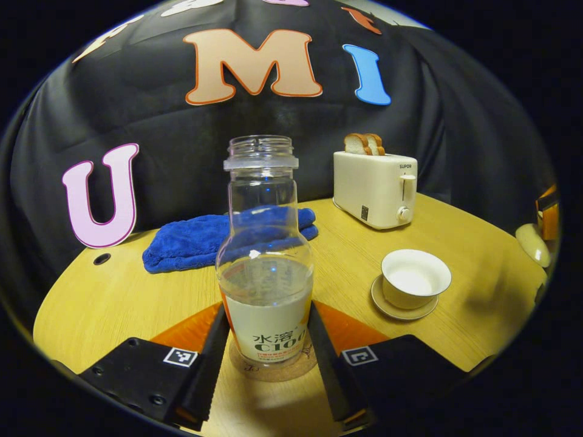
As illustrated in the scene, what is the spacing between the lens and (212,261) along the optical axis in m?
0.292

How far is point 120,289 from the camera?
0.204m

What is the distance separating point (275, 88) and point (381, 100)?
382mm

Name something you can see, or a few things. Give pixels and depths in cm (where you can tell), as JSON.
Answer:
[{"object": "water bottle", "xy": [266, 273]}, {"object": "matching saucer", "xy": [392, 309], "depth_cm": 16.5}, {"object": "coaster", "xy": [274, 367], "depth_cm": 10.9}]

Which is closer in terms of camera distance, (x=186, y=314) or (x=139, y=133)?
(x=186, y=314)

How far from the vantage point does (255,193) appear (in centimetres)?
8.5

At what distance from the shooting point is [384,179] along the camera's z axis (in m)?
0.324

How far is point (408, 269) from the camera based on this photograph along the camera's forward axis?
0.195m

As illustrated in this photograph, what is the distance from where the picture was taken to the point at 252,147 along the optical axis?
8.2 cm

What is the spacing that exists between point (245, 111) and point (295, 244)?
16.69 inches

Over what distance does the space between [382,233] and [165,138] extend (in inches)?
20.83

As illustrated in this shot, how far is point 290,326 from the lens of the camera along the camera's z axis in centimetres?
9.7

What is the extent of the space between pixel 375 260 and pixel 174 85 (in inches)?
22.71

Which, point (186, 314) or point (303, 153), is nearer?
point (186, 314)

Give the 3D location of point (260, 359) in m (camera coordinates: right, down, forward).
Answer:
(-0.019, 0.114, 0.103)

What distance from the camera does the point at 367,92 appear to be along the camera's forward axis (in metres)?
0.477

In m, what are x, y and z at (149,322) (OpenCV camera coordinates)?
(-0.171, 0.148, 0.159)

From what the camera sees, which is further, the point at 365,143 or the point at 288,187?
the point at 365,143
